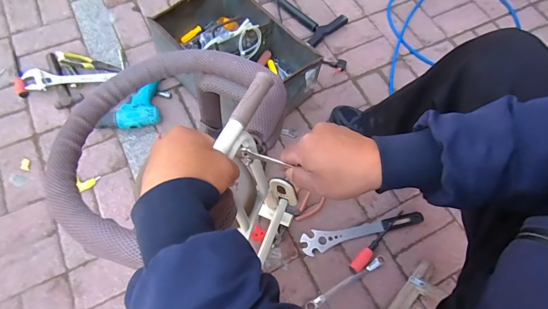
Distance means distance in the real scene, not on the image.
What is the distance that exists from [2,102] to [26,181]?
0.255 metres

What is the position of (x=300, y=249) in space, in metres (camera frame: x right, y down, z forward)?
(0.064, 0.231, 0.804)

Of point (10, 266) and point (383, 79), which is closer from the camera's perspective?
point (10, 266)

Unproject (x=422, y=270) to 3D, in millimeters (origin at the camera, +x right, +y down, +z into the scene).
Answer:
(344, 269, 767)

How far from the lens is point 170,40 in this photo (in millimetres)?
832

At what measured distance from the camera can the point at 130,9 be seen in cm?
107.4

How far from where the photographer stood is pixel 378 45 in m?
1.082

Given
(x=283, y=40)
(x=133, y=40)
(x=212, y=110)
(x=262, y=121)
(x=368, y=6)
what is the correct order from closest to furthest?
1. (x=262, y=121)
2. (x=212, y=110)
3. (x=283, y=40)
4. (x=133, y=40)
5. (x=368, y=6)

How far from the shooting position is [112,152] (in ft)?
2.882

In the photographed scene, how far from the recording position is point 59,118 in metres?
0.907

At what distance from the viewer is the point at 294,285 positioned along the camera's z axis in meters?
0.780

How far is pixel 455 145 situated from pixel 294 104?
2.258 feet

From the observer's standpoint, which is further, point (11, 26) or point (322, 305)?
point (11, 26)

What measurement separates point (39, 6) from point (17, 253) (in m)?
0.777

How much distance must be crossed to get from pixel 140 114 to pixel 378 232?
27.23 inches

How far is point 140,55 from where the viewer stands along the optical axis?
1009mm

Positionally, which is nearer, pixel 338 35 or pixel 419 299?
pixel 419 299

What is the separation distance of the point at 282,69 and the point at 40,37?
2.440 ft

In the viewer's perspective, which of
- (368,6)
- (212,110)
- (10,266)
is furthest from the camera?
(368,6)

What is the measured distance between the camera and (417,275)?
30.03 inches

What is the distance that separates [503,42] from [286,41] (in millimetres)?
566

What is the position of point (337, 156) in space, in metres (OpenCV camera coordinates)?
(0.068, 0.002, 0.356)

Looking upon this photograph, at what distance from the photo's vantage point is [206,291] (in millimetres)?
225
